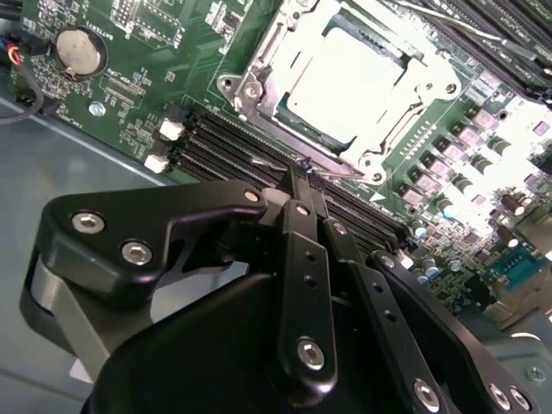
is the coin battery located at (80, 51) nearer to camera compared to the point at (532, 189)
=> Yep
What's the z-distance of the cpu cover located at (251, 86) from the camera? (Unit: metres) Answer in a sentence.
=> Relative to the camera, the cpu cover located at (251, 86) sits at a depth of 0.163 metres.
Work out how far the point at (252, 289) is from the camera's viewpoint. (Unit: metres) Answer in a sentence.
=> In this image, the depth of the point at (252, 289) is roughly 0.085 metres.
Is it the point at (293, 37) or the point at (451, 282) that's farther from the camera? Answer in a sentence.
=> Of the point at (293, 37) and the point at (451, 282), the one sitting further away is the point at (451, 282).
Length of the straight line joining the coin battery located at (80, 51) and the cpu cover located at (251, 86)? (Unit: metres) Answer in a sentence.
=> From the coin battery located at (80, 51) to the cpu cover located at (251, 86) it is 0.081 metres.
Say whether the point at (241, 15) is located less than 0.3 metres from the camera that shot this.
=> Yep
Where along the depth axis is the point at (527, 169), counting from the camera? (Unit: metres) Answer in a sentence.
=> Relative to the camera, the point at (527, 169) sits at a depth of 0.184 metres.
